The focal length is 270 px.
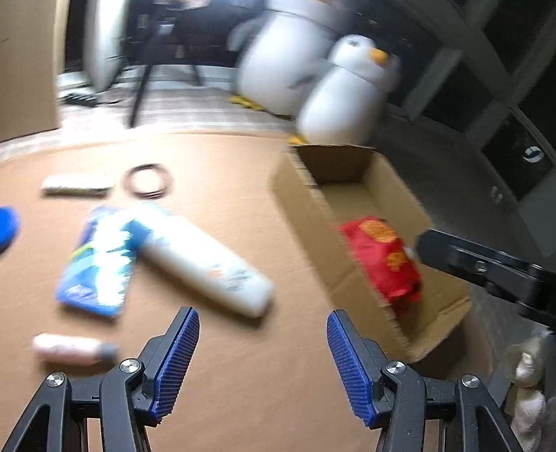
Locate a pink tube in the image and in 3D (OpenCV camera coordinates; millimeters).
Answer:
(72,348), at (-154, 90, 145)

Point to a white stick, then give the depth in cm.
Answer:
(76, 185), 23.4 cm

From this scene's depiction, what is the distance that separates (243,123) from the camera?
0.424 meters

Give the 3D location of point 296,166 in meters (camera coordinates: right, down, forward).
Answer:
(0.020, -0.063, 0.286)

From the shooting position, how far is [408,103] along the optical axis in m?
0.803

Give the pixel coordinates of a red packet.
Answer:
[383,262]

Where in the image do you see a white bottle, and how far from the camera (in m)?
(204,271), 0.222 m

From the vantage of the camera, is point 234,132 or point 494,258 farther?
point 234,132

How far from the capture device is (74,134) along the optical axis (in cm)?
28.5

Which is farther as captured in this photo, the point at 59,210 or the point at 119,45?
the point at 119,45

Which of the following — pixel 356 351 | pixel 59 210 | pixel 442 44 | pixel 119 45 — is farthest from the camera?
pixel 442 44

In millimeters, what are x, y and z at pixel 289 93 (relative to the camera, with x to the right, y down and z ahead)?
(21, -223, 420)

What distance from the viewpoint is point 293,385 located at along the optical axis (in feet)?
0.700

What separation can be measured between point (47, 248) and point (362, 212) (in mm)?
398

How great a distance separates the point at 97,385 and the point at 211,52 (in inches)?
22.51

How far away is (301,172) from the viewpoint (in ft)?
0.922

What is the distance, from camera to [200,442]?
0.514 ft

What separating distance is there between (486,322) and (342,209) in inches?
14.36

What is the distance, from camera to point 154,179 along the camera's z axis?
29.0 centimetres

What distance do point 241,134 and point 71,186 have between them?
25.4 cm

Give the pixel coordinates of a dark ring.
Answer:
[149,180]

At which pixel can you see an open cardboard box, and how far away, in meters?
(306, 222), 0.292 meters

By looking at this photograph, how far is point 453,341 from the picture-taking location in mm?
317
